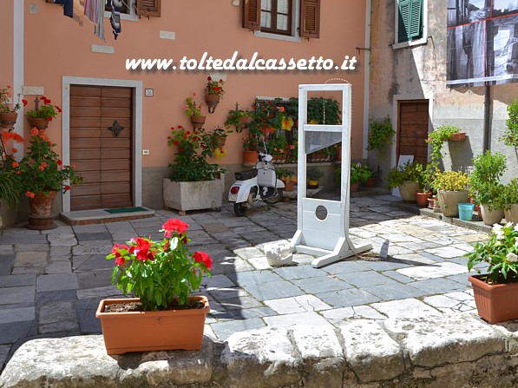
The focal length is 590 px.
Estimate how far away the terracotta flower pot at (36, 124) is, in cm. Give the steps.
Edges: (27, 119), (49, 122)
Physical span ~ 32.6 cm
Span in the image = sqrt((49 - 27)**2 + (122 - 119)**2) = 22 px
Depth = focal length * physical span / span in the image = 590 * 32.6 / 22 = 874.3 cm
